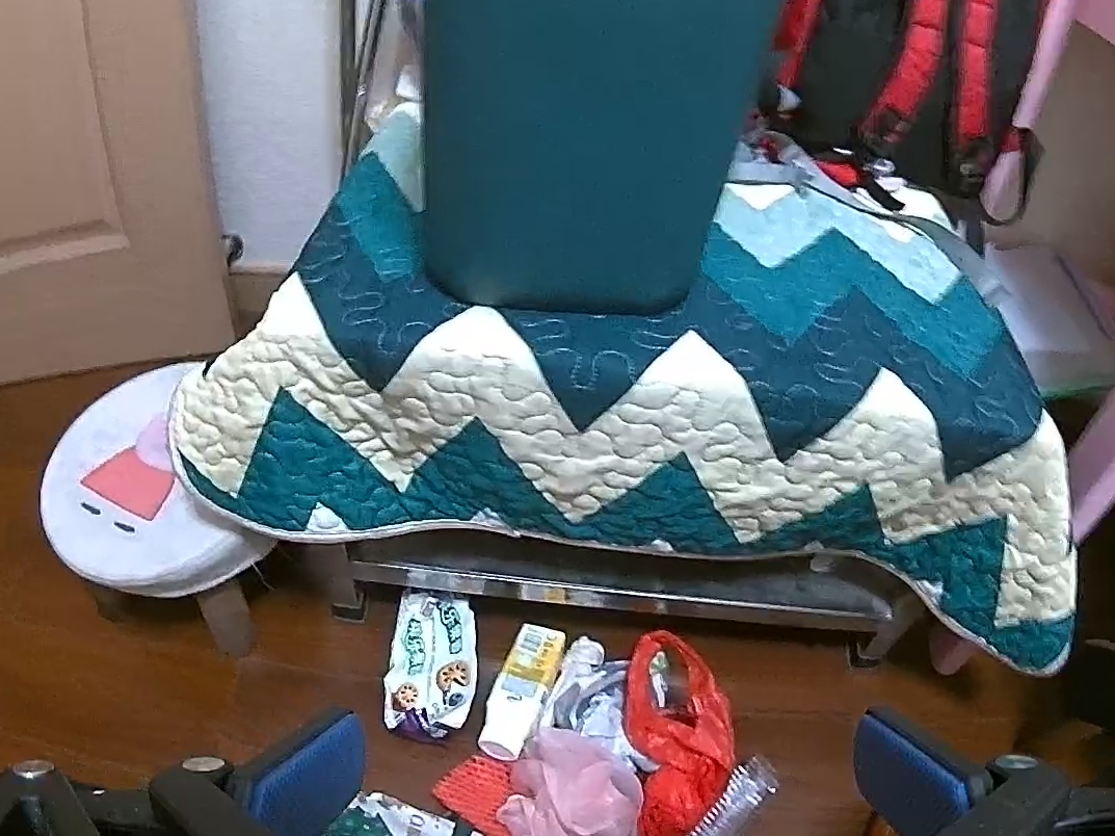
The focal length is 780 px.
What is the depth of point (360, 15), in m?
0.687
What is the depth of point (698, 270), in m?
0.585
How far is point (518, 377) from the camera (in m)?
0.501
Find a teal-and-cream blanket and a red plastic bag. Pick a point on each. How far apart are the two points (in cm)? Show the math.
Teal-and-cream blanket: at (829, 396), depth ~ 51.8 cm
Red plastic bag: at (697, 753), depth ~ 66.2 cm
Difference in the image plane ~ 29.8 cm
Depth difference = 66.2 - 51.8 = 14.4 cm
Straight-line distance = sqrt(difference in the image plane**2 + depth difference**2) = sqrt(29.8**2 + 14.4**2) = 33.1 cm
